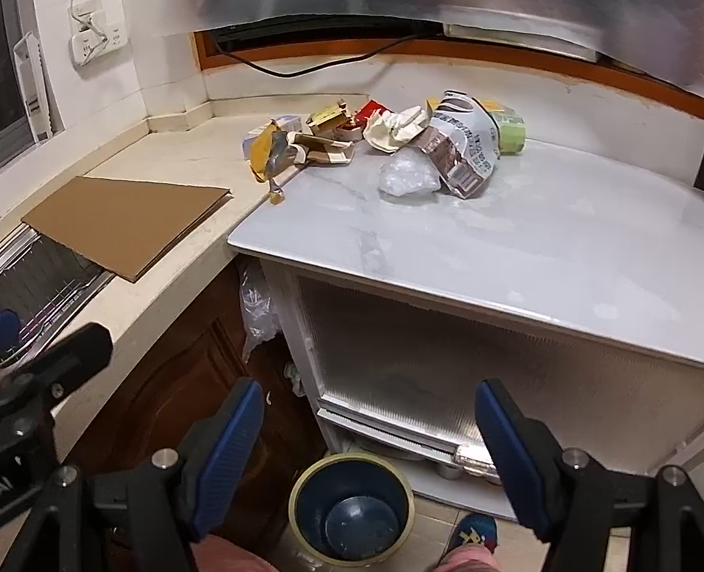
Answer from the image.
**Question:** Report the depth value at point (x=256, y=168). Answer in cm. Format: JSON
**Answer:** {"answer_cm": 45.6}

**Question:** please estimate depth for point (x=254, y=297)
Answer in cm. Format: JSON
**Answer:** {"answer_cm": 43.6}

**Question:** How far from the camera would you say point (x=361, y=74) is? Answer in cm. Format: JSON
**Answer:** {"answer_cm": 57.4}

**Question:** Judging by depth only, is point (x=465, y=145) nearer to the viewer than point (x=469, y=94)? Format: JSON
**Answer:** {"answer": true}

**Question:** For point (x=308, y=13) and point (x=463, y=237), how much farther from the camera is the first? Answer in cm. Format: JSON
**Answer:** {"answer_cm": 13.6}

